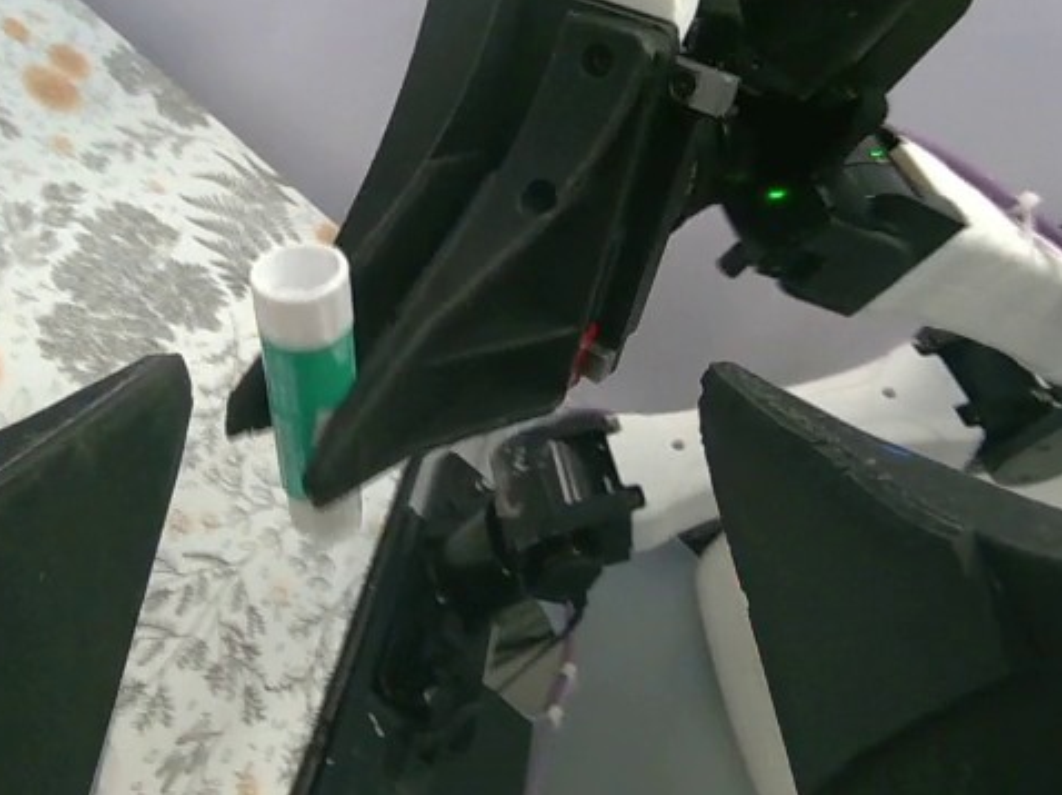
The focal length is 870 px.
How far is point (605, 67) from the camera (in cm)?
19.3
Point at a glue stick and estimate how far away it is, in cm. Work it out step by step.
Position in the image: (301, 287)
Edge pixels: (270, 395), (350, 388)
Size in pixels = √((350 - 270)² + (395 - 388)²) = 80 px
Real size ≈ 1.6 cm
Depth = focal length × real size / size in pixels = 870 × 1.6 / 80 = 17.4 cm
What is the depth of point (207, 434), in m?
0.500
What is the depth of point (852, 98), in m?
0.263
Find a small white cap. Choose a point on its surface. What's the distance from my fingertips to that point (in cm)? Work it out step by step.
Where the fingertips would meet: at (441, 380), depth ≈ 14.9 cm
Small white cap: at (329, 522), depth ≈ 20.1 cm
Ahead = object depth - fingertip depth = 20.1 - 14.9 = 5.2 cm
Right of the fingertips ≈ -2.6 cm
Down from the fingertips ≈ 3.9 cm
Distance = √(ahead² + right² + down²) = √(5.2² + (-2.6)² + 3.9²) = 7.0 cm
